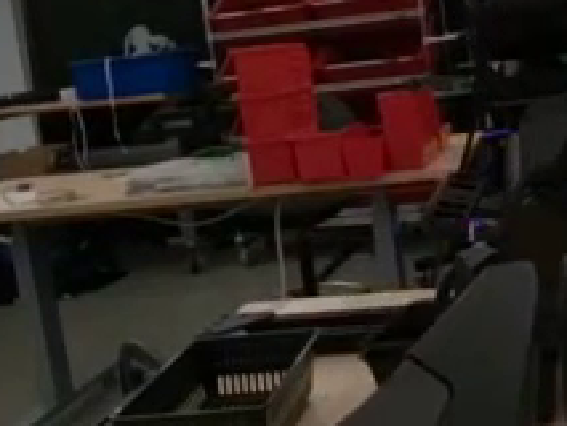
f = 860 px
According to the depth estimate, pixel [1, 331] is 4.00 m from the camera.
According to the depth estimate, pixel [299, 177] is 2.34 m from the camera.
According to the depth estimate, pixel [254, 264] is 4.05 m from the camera.
